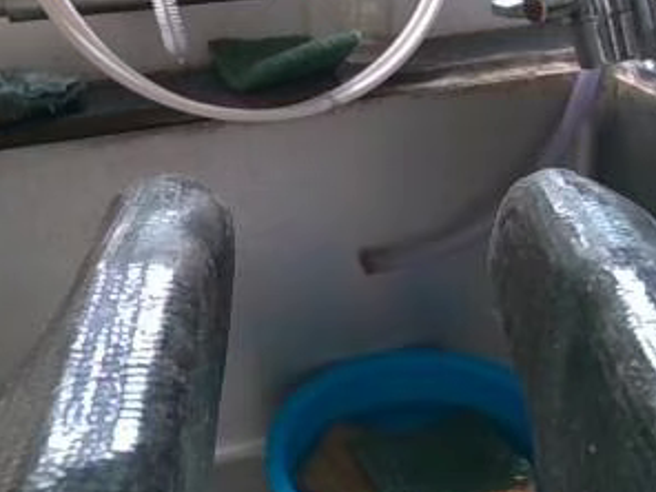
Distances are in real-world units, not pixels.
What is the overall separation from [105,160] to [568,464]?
396mm

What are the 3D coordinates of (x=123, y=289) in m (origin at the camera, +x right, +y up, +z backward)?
(-0.017, -0.003, -0.072)

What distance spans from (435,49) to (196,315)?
45.6 cm

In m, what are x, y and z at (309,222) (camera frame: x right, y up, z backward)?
(-0.011, 0.014, -0.490)

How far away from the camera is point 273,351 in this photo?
0.517 metres

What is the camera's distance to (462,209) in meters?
0.507

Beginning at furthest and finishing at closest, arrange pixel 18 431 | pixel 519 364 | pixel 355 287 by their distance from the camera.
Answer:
pixel 355 287 → pixel 519 364 → pixel 18 431

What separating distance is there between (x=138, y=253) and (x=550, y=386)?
0.041 m

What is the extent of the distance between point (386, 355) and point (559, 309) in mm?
444

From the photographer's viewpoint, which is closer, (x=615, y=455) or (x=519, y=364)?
(x=615, y=455)

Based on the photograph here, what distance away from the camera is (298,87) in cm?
45.7

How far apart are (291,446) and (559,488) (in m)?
0.412

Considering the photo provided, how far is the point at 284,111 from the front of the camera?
0.441 m

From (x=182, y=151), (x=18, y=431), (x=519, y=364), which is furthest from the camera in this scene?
(x=182, y=151)

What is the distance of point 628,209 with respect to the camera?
90 millimetres

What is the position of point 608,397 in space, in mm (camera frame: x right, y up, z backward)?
(22, -12, -70)

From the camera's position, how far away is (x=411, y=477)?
0.485m

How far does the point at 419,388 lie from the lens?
0.525 meters

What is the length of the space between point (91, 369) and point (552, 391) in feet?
0.144

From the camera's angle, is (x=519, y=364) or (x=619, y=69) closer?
(x=519, y=364)

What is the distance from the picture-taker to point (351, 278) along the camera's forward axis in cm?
51.0

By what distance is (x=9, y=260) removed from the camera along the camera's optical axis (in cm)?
45.8
